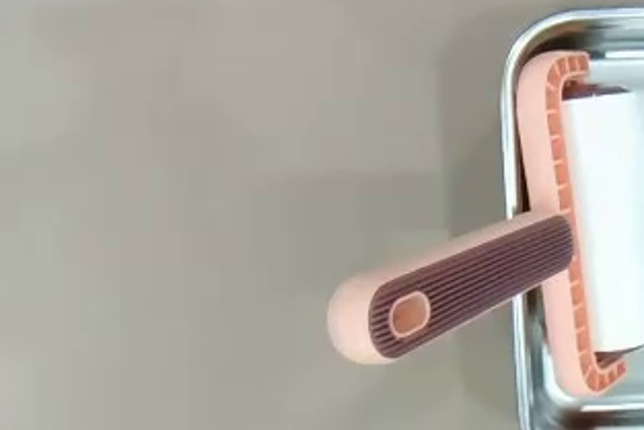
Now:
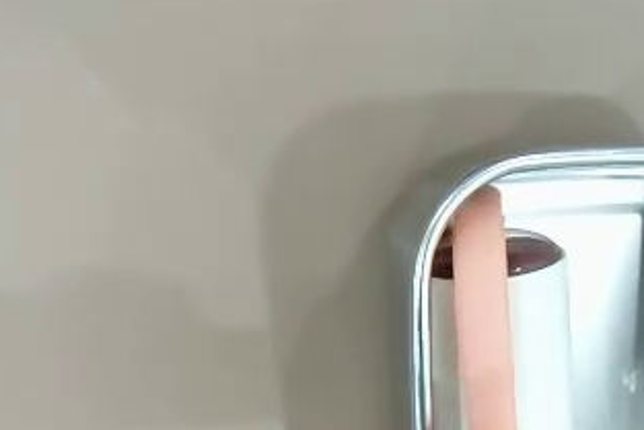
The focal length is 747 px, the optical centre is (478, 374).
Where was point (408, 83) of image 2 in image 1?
[539, 0]
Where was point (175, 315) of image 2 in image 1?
[383, 148]
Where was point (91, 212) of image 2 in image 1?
[332, 79]
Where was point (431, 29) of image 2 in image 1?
out of view
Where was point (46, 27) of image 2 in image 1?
out of view
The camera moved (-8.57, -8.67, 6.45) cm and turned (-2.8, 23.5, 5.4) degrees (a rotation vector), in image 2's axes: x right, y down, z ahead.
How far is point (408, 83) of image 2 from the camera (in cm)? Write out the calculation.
Same point in image 1: (539, 0)
Lens distortion: too large to triangulate
Depth ≈ 20.2 cm
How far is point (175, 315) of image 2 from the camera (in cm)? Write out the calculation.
Same point in image 1: (383, 148)
Lens distortion: too large to triangulate
Depth ≈ 20.1 cm
